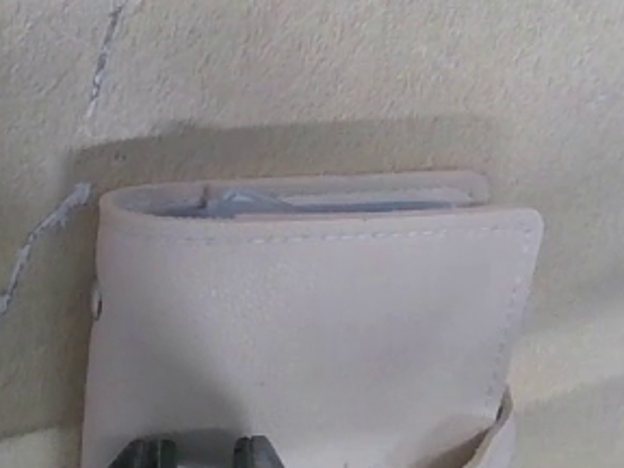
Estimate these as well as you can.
Estimate depth: pixel (109,391). A rough figure will do. -> Somewhere near 6 inches.
Please give distance of pixel (109,391) from pixel (538,87). A rough figure will do. -> Straight line: 4 inches.
I'd like to know the distance between pixel (607,217) and pixel (603,118). A rough figure will do. -> It's about 1 inch.
Tell me the distance between the camera and pixel (566,453). A rough figure will do. -> Its depth is about 9 inches.
Work out whether pixel (603,118) or pixel (46,55) is the more distant one. -> Pixel (603,118), I'd say.
Is the distance from the camera to pixel (607,217) greater than the distance to pixel (265,139)? Yes or no? -> Yes.
At what distance from the camera does pixel (538,87) appear? A rough figure will do. -> It's about 7 inches away.
Estimate the distance that separates pixel (46,55) and pixel (566,453). A rough figure will do. -> Just about 7 inches.
